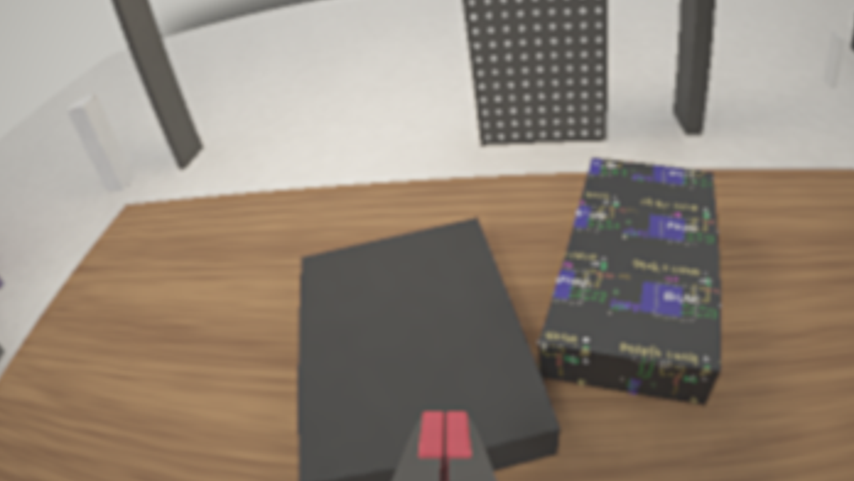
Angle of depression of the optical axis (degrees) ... 39
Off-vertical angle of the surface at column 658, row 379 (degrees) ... 0
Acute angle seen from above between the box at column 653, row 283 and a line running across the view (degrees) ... 68
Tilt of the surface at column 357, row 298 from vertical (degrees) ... 90
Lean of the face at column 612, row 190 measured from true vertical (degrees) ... 90
